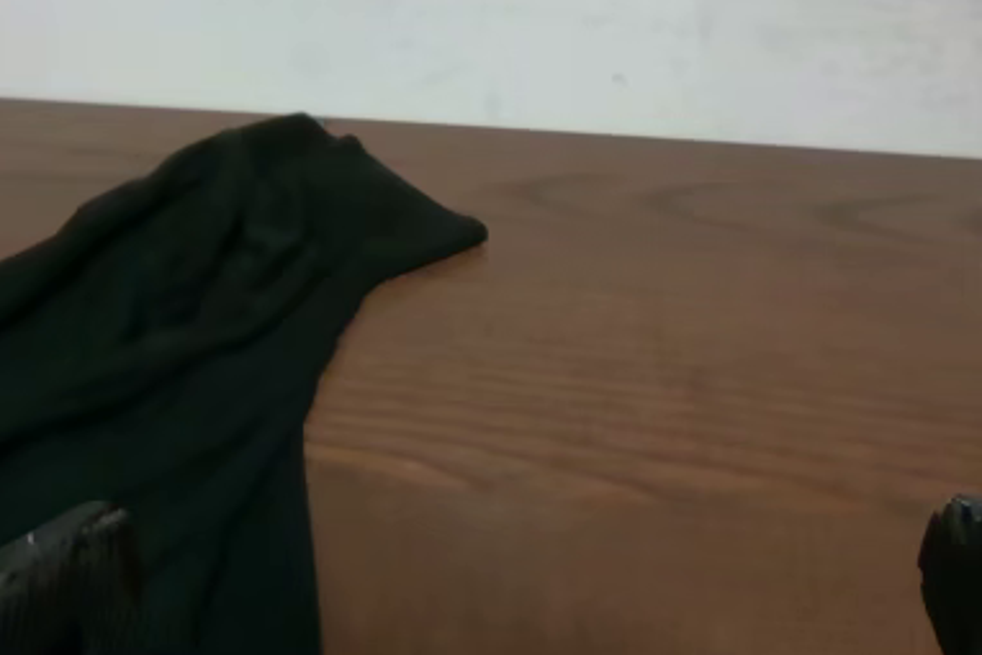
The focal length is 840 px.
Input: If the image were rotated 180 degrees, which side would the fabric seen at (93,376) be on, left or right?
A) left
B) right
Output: B
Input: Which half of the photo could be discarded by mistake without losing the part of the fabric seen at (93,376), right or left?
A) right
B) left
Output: A
